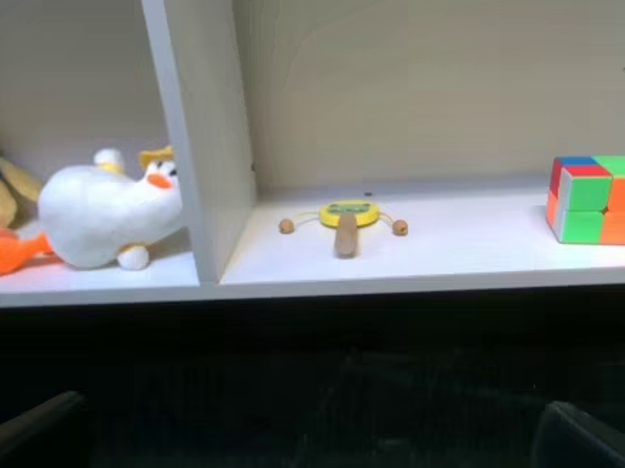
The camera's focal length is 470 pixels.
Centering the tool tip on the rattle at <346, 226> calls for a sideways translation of 1.9 cm to the right.
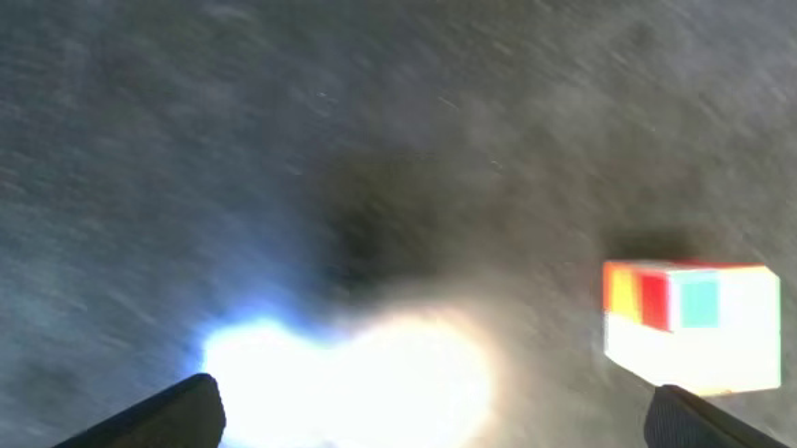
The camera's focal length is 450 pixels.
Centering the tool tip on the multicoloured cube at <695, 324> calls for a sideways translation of 10.5 cm to the right.
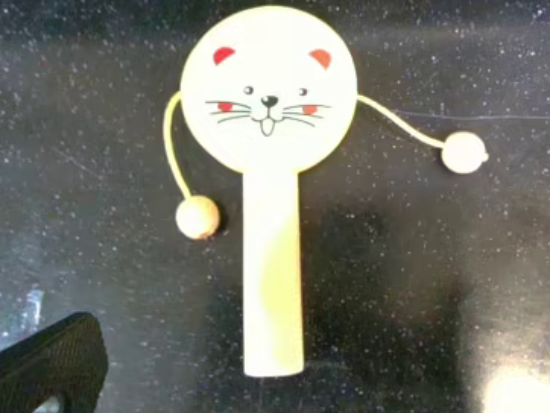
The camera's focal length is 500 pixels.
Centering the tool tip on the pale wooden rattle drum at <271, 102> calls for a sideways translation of 1.9 cm to the left.
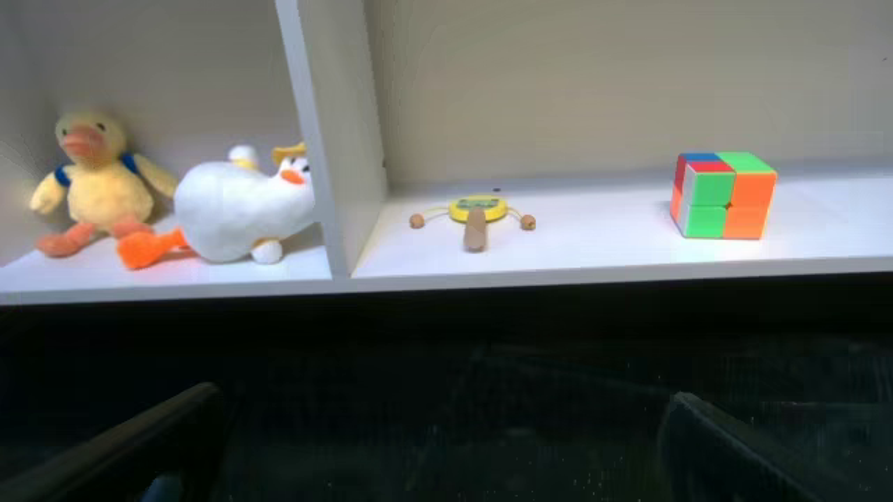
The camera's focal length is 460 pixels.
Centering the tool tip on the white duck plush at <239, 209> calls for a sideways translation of 15.4 cm to the left.
